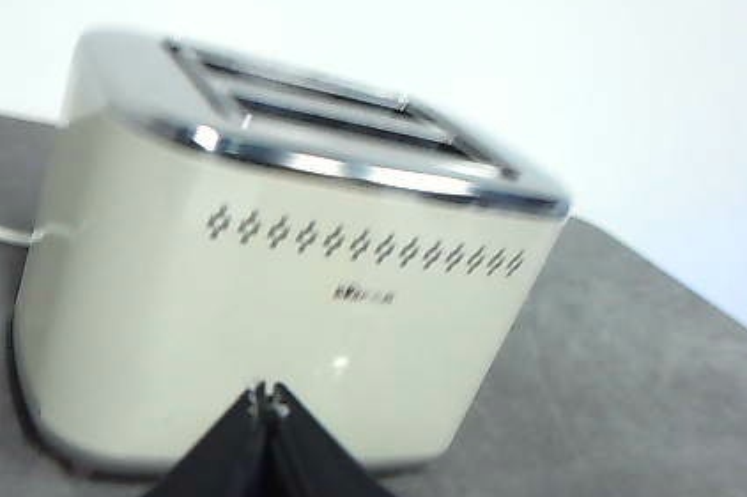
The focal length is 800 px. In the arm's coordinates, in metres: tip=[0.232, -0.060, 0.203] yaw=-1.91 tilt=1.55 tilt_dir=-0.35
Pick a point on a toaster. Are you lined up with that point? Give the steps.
Toaster: at (271, 301)
Where the gripper would land, going straight down: below the picture
Error right in the picture ≈ 0.025 m
Error up in the picture ≈ 0.196 m
Picture right, in the arm's axes = (cos(yaw), sin(yaw)) = (cos(-1.91), sin(-1.91)) = (-0.333, -0.943)
Picture up, in the arm's axes = (-sin(yaw), cos(yaw)) = (0.943, -0.333)
Move = error right × picture right + error up × picture up = 0.025 × (-0.333, -0.943) + 0.196 × (0.943, -0.333) = (0.177, -0.089) m
Goal = tip + move = (0.232, -0.060) + (0.177, -0.089) = (0.409, -0.149) m
Length of the move = √(0.177² + (-0.089)²) = 0.198 m
Lined up (within 0.02 m)? 0.198 ≥ 0.02, so no
